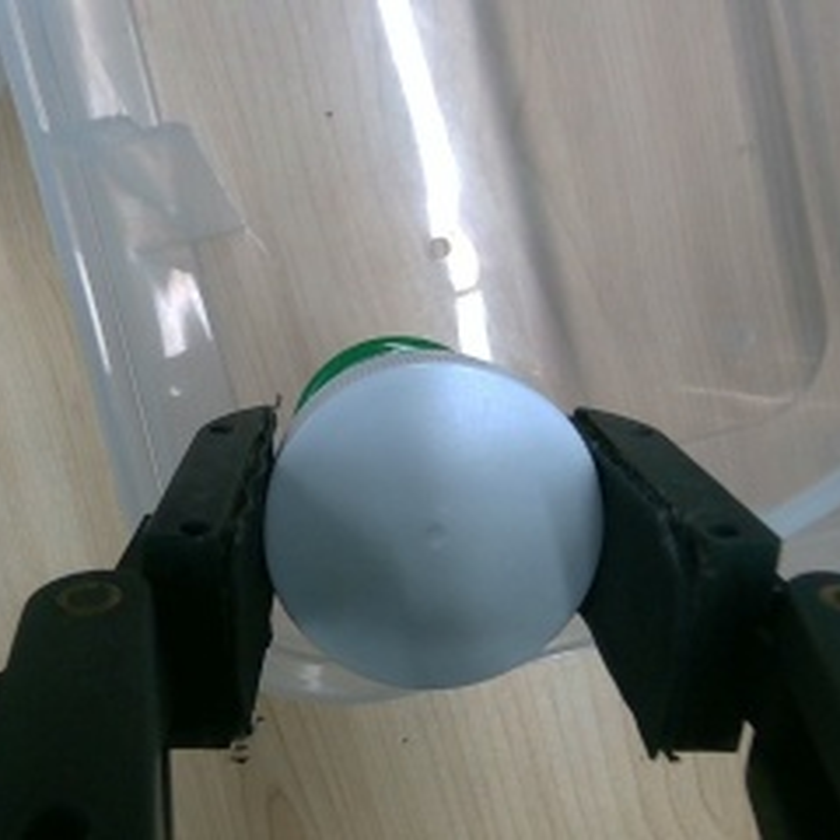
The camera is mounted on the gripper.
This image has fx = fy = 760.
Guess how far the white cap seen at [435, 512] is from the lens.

0.083 m.

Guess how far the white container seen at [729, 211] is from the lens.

0.221 m.

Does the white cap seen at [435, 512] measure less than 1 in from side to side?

No.

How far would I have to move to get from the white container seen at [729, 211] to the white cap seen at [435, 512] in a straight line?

0.184 m.

